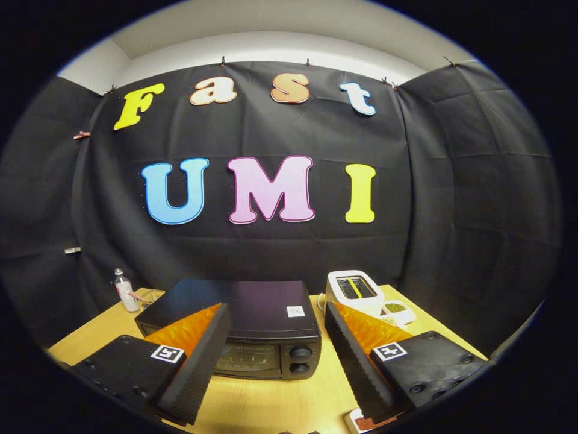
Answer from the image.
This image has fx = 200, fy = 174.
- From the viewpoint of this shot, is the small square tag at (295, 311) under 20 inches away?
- yes
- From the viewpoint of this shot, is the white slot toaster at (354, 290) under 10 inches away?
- no
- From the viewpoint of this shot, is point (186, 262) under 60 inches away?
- yes
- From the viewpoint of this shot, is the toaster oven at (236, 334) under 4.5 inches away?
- no
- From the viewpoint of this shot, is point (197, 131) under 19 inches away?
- no
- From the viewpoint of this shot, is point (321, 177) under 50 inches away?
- yes
